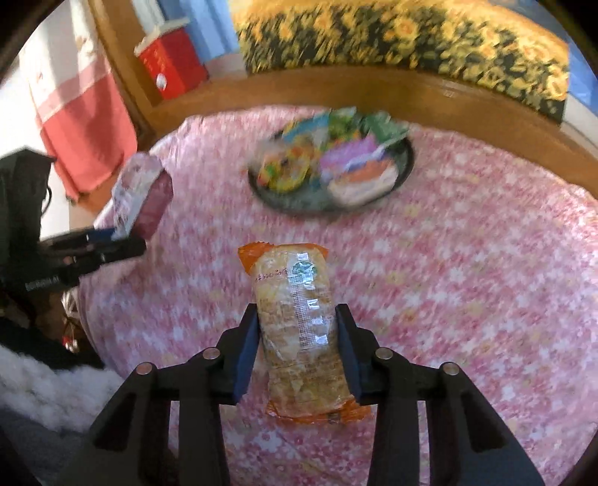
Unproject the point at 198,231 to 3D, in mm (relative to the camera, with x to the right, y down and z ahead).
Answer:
(-102, -19, 216)

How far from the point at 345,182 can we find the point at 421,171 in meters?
0.093

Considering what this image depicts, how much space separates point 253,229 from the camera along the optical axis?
0.201 m

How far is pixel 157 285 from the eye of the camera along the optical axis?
0.633 ft

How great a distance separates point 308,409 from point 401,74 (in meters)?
0.309

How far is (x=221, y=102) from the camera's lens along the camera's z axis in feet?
1.141

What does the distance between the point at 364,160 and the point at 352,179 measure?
0.020 m

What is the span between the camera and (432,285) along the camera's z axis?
13.6 cm

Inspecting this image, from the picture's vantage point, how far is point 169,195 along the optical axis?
0.164m

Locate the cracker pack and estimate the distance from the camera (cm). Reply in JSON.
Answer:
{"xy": [299, 325], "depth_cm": 10.3}

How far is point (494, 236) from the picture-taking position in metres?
0.140

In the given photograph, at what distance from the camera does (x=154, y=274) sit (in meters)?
0.202

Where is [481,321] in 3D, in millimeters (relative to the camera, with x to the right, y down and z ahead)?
(120, 47, 111)

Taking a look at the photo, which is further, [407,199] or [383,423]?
[407,199]

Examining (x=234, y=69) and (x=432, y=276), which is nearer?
(x=432, y=276)

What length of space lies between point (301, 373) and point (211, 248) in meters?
0.145

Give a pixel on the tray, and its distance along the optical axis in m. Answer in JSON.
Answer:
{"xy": [405, 164], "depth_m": 0.188}

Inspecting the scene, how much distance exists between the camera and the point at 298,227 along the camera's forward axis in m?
0.190

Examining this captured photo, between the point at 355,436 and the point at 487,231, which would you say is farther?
the point at 487,231
